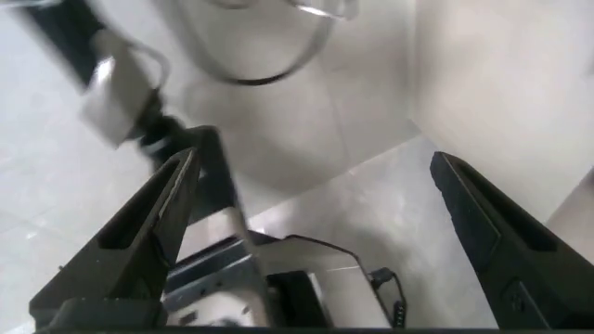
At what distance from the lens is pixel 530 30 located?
0.39 metres

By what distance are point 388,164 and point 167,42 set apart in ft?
2.13

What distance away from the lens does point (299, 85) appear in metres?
0.73

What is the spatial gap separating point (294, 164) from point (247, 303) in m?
0.55

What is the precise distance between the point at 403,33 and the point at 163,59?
1.734ft

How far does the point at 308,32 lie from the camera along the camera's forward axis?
2.133 feet

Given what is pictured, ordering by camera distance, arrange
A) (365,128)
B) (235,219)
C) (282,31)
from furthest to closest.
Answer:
(365,128), (282,31), (235,219)

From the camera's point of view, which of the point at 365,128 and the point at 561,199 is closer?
the point at 561,199

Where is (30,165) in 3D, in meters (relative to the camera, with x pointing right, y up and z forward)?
(-0.548, 0.003, 0.619)

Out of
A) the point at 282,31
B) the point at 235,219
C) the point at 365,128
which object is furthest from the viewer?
the point at 365,128

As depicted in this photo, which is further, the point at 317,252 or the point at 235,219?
the point at 317,252

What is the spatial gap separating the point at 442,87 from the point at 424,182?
0.29 meters

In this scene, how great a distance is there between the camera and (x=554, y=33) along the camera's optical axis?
0.36m

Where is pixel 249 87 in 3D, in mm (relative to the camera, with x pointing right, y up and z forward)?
(-108, 185, 704)

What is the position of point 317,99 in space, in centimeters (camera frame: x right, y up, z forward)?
(5.6, 17.2, 77.5)

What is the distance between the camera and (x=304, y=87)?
2.436 feet

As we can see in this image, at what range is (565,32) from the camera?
1.149 feet

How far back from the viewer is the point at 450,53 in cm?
55.6

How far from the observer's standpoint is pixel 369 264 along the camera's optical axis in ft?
2.59

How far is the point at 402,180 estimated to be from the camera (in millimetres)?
849

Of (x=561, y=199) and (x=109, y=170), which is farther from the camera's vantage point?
(x=109, y=170)

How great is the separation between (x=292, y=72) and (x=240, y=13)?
0.17 meters

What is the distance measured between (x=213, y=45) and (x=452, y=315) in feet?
2.48
